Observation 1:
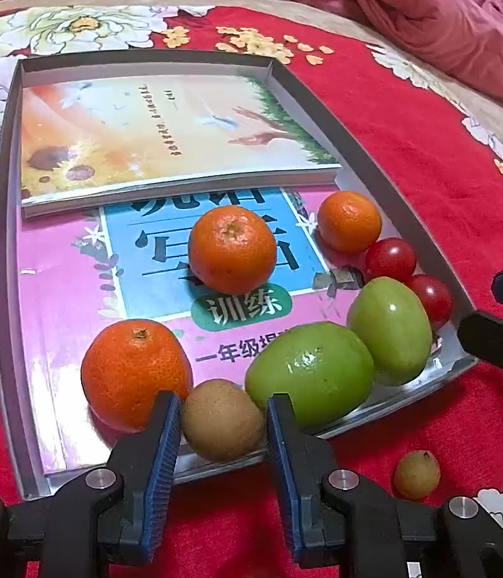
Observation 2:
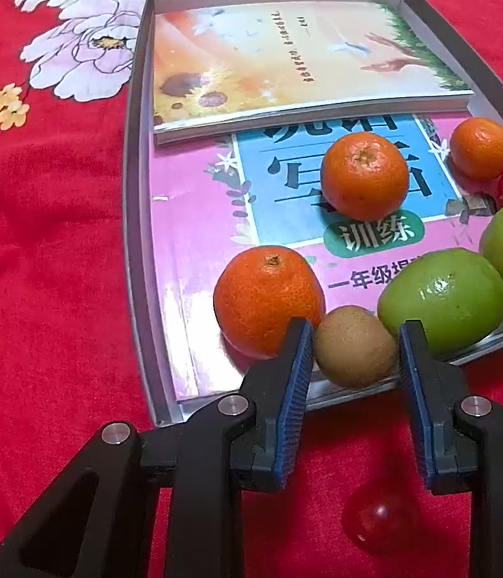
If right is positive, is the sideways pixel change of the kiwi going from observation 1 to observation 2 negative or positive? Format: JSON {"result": "positive"}
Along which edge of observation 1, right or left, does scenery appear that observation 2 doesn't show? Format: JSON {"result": "right"}
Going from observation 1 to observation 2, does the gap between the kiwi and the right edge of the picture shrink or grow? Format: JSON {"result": "shrink"}
